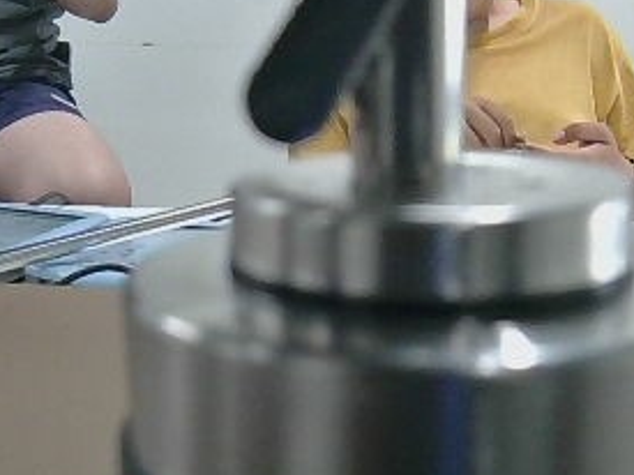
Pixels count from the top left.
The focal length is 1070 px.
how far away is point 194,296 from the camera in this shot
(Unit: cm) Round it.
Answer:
34 cm
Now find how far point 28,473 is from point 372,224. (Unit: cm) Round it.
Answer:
20 cm
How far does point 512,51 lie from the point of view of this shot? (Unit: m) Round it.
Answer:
1.55 m
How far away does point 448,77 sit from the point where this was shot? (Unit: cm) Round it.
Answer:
33 cm
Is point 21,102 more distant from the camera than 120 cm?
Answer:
yes
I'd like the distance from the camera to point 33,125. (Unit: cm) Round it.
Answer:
159 cm
